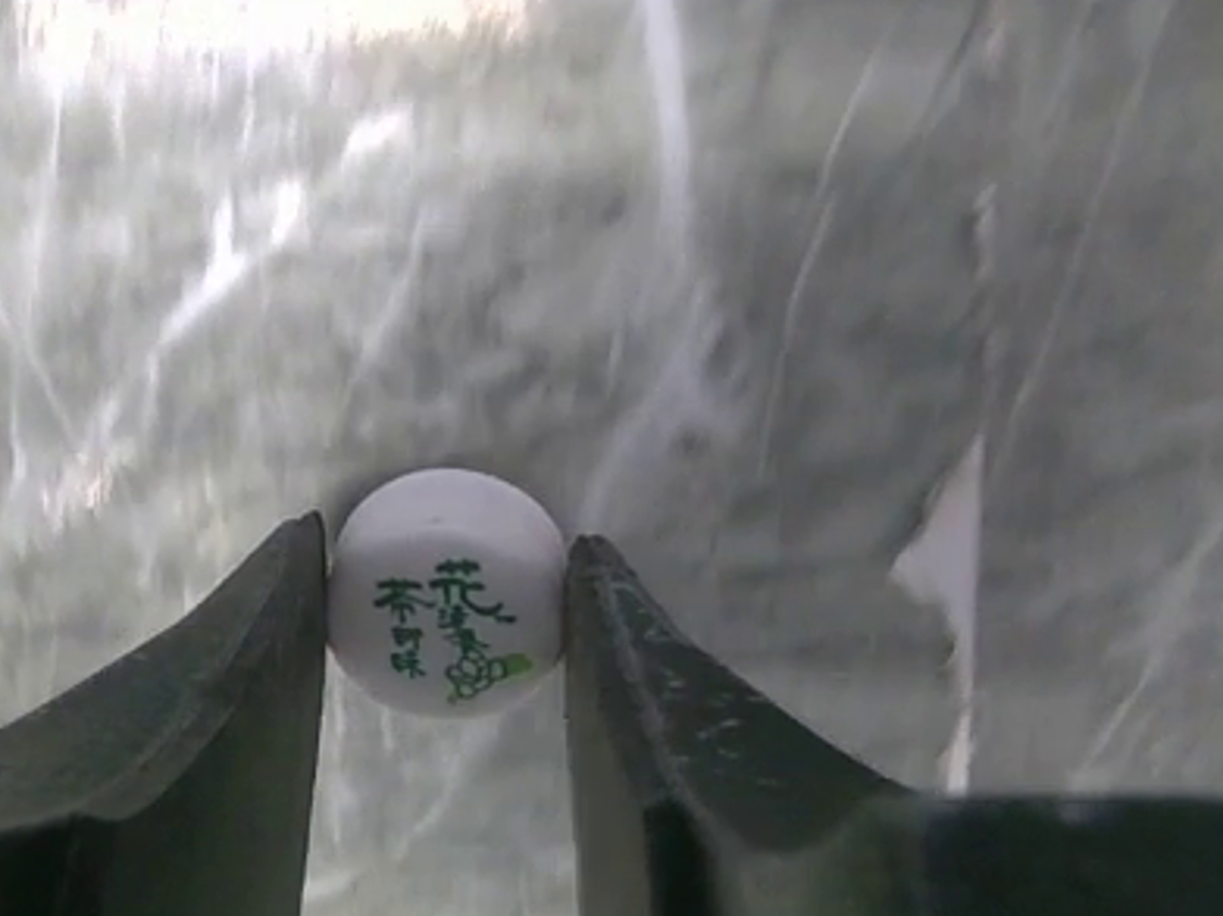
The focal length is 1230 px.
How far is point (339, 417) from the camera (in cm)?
15.2
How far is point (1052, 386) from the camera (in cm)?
14.0
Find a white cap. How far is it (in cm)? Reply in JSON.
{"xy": [451, 561], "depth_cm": 14.2}
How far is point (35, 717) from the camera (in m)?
0.09
